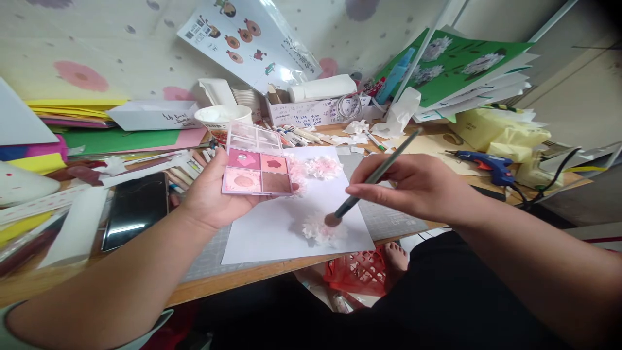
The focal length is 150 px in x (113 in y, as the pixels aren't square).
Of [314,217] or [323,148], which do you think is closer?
[314,217]

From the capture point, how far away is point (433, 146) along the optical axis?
423 mm

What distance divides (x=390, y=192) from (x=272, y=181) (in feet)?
0.493

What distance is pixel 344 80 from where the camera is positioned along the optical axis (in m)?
0.415

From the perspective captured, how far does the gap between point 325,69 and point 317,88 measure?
16.8 cm

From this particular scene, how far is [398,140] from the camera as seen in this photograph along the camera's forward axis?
454 millimetres

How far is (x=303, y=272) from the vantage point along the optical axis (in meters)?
0.737

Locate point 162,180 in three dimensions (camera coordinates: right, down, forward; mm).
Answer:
(-278, 18, 284)

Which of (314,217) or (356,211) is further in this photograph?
(356,211)

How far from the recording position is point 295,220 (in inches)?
9.73

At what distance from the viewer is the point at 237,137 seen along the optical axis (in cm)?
24.5

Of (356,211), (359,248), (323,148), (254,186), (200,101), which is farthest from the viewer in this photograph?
(200,101)

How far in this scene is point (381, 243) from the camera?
22.8 cm

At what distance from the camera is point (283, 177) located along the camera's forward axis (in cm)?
23.1

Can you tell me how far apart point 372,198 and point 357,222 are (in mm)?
144

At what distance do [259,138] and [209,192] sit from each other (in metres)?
0.159

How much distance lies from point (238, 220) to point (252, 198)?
6.2 centimetres

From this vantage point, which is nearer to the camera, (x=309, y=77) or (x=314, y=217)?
(x=314, y=217)

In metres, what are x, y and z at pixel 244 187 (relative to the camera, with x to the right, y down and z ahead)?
(-0.081, 0.023, 0.186)

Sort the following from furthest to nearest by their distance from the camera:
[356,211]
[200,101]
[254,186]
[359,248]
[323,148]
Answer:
[200,101] → [323,148] → [356,211] → [359,248] → [254,186]

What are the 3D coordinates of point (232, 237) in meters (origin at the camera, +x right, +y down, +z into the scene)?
(-0.117, 0.126, 0.226)

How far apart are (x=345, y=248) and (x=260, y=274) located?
118 millimetres

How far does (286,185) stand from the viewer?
0.225 m
